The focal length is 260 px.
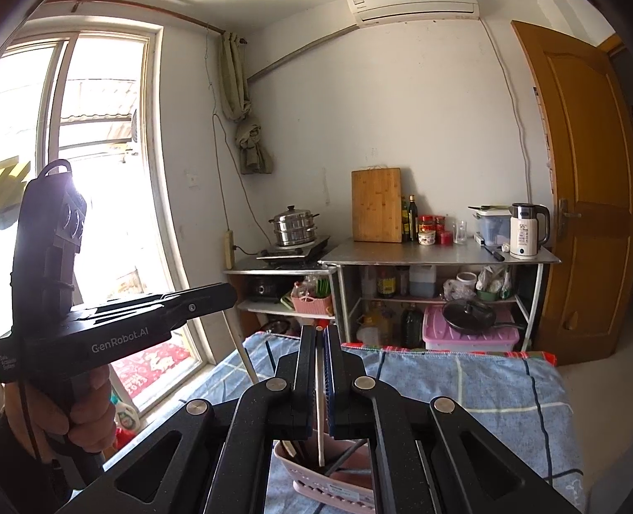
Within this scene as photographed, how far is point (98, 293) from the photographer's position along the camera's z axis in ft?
8.442

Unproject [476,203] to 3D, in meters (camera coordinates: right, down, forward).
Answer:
(0.916, -0.317, 1.235)

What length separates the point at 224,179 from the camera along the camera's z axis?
1484mm

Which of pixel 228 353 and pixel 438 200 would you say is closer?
pixel 438 200

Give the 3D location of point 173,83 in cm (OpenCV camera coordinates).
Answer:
(-82.0, -102.1, 104.6)

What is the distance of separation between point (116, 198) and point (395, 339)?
3607mm

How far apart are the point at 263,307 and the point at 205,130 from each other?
115.9 cm

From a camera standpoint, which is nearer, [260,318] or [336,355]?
[336,355]

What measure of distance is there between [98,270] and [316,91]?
3.470 m

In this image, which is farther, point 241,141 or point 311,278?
point 241,141

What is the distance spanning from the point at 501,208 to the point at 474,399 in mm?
1072

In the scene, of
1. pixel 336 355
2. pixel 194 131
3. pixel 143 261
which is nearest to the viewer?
pixel 336 355

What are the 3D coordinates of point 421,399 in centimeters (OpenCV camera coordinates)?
(18.6, 25.0, 37.3)

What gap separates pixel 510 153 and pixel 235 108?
1.712m

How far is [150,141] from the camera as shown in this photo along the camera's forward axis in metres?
1.074

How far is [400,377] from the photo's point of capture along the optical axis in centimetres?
43.5

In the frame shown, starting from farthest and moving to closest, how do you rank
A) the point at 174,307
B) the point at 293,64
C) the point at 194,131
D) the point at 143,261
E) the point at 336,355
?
the point at 143,261
the point at 293,64
the point at 194,131
the point at 174,307
the point at 336,355

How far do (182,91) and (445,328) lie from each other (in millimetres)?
1968

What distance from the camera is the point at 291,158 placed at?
164.1cm

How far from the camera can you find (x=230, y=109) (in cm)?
141.1

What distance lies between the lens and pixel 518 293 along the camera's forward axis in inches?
43.96

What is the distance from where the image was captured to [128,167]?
245.8 centimetres

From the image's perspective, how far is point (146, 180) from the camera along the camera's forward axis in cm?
112.9
